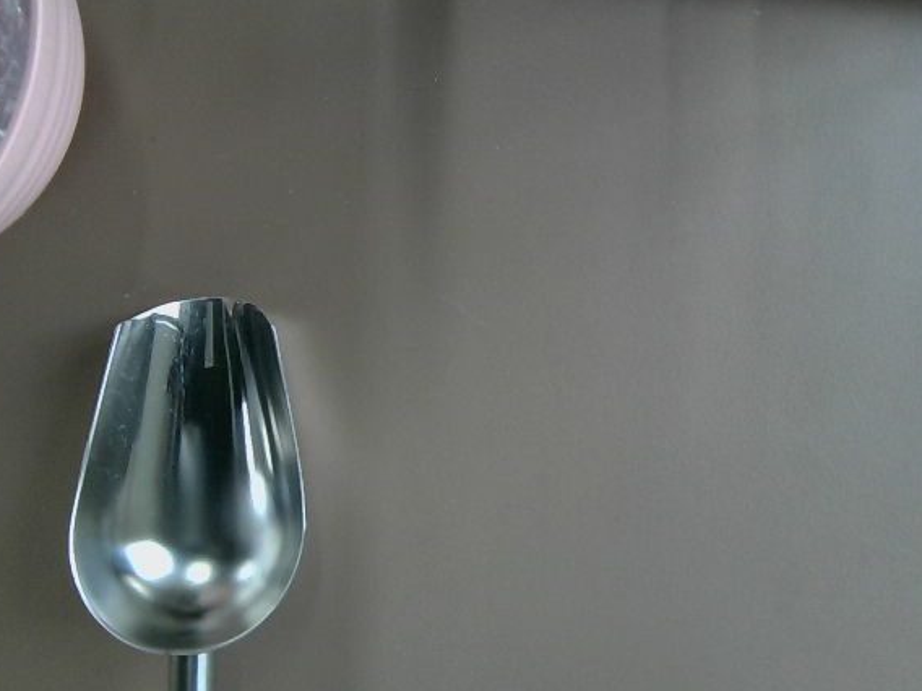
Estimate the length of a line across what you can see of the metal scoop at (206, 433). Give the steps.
Real size ~ 14.9 cm
Edge pixels: (161, 653), (234, 302)
Apparent size = sqrt((234 - 161)**2 + (653 - 302)**2) = 359 px
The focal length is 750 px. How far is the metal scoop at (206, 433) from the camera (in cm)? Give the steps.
Distance = focal length * real size / apparent size = 750 * 14.9 / 359 = 31.1 cm
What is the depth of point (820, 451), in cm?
35.0
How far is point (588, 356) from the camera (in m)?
0.347
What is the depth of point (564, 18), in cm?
34.2
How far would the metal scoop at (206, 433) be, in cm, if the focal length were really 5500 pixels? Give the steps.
Distance = focal length * real size / apparent size = 5500 * 14.9 / 359 = 228.3 cm
